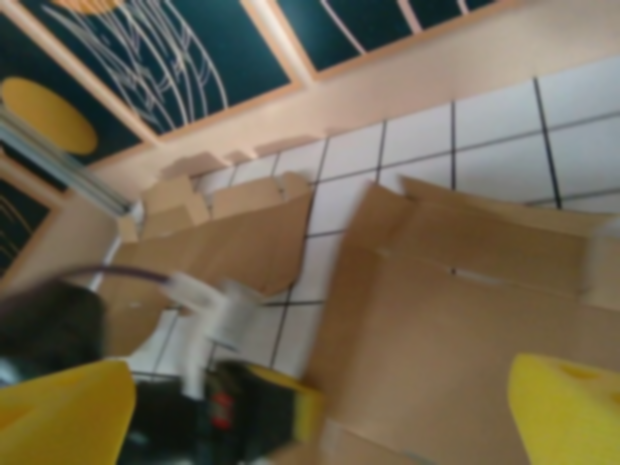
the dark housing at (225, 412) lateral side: left
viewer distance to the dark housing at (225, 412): 22.9 centimetres
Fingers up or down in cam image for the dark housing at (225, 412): down
